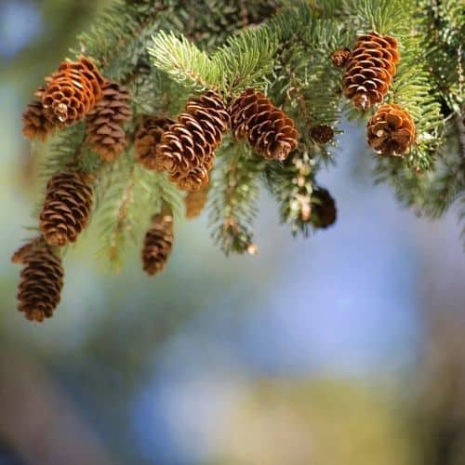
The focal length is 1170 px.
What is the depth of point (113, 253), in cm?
67.8
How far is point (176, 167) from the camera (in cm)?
50.4
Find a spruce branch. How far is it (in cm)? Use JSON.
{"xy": [235, 199], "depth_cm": 66.2}
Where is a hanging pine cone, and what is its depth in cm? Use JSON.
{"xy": [193, 141], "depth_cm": 50.2}
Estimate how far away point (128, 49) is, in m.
0.616
